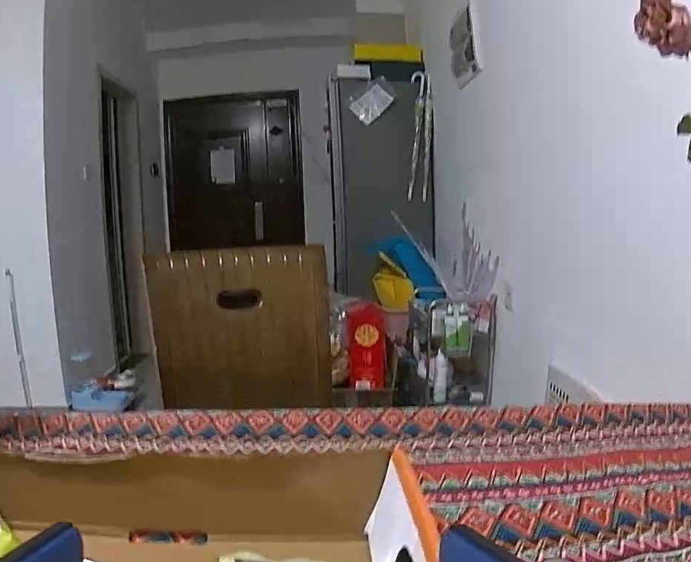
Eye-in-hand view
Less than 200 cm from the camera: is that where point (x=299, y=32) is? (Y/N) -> N
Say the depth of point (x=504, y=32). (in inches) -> ~67 in
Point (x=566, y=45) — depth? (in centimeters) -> ~128 cm
